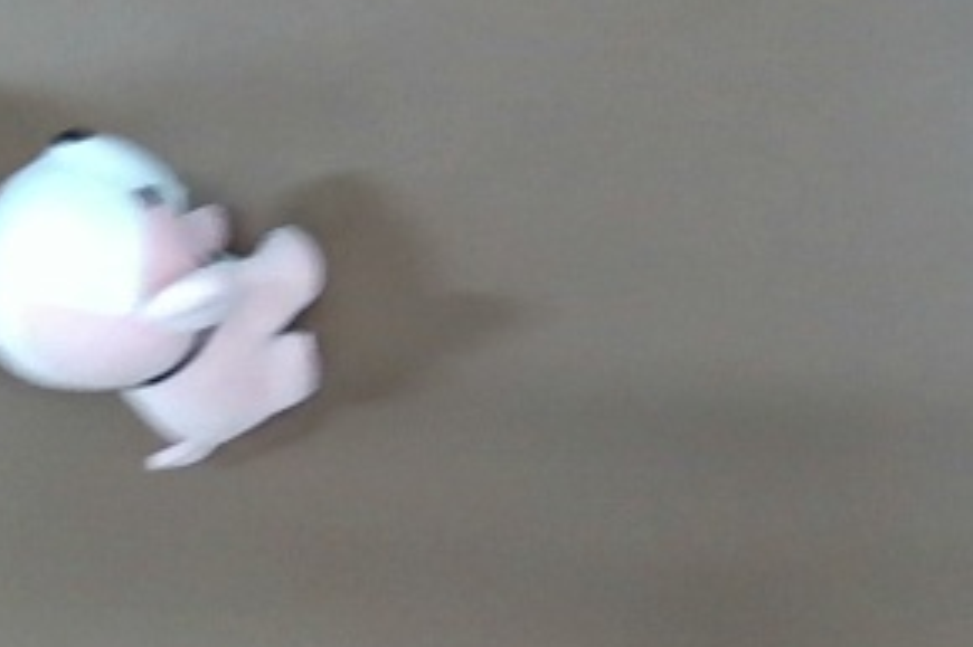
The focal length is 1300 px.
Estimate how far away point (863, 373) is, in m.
0.60
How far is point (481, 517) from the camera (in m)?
0.67
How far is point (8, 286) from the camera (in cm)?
54.5
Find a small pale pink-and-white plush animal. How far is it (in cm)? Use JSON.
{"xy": [98, 279], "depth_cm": 55.1}
